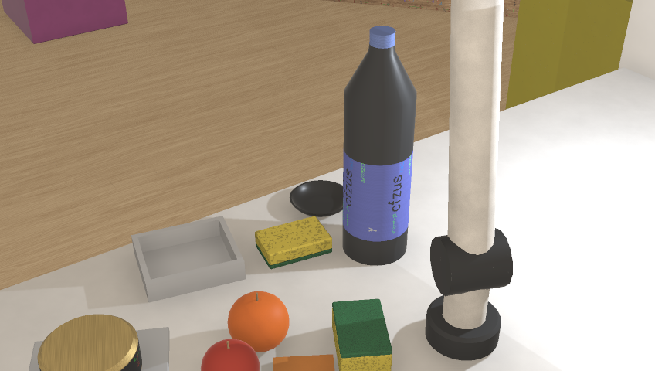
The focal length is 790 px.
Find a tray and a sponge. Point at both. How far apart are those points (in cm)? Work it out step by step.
Tray: at (188, 258), depth ≈ 105.3 cm
Sponge: at (293, 242), depth ≈ 104.6 cm
Gap in the image plane ≈ 14.2 cm
Depth gap = 105.3 − 104.6 = 0.7 cm
Straight-line distance = √(gap in the image plane² + depth gap²) = √(14.2² + 0.7²) = 14.2 cm
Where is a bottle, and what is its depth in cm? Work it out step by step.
Position in the image: (378, 154)
Edges: (344, 145), (412, 146)
Apparent span = √((412 − 344)² + (146 − 145)²) = 68 px
Actual span ≈ 8.4 cm
Distance = focal length × actual span / apparent span = 790 × 8.4 / 68 = 97.6 cm
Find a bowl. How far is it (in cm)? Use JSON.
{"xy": [317, 198], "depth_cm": 117.2}
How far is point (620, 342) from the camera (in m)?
0.92
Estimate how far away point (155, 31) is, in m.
3.97
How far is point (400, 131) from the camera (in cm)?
94.1
